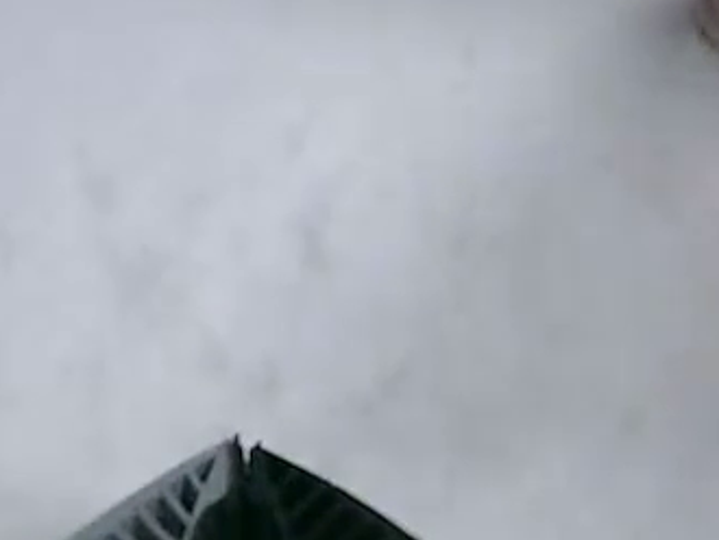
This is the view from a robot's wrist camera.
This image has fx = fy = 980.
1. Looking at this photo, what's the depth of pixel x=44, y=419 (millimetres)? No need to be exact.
In this image, the depth of pixel x=44, y=419 is roughly 198 millimetres.
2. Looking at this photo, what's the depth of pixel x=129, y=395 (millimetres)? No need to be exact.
In this image, the depth of pixel x=129, y=395 is roughly 199 millimetres.
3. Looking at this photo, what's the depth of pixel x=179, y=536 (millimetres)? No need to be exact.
In this image, the depth of pixel x=179, y=536 is roughly 108 millimetres.
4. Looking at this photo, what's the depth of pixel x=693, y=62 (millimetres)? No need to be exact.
In this image, the depth of pixel x=693, y=62 is roughly 223 millimetres.
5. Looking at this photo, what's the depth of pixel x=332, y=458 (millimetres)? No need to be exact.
In this image, the depth of pixel x=332, y=458 is roughly 186 millimetres.
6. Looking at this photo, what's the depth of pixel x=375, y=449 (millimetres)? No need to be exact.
In this image, the depth of pixel x=375, y=449 is roughly 186 millimetres.
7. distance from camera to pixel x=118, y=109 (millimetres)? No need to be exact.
Relative to the camera, pixel x=118, y=109 sits at a depth of 239 millimetres.
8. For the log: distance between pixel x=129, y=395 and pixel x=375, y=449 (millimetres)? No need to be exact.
The distance separating pixel x=129, y=395 and pixel x=375, y=449 is roughly 52 millimetres.
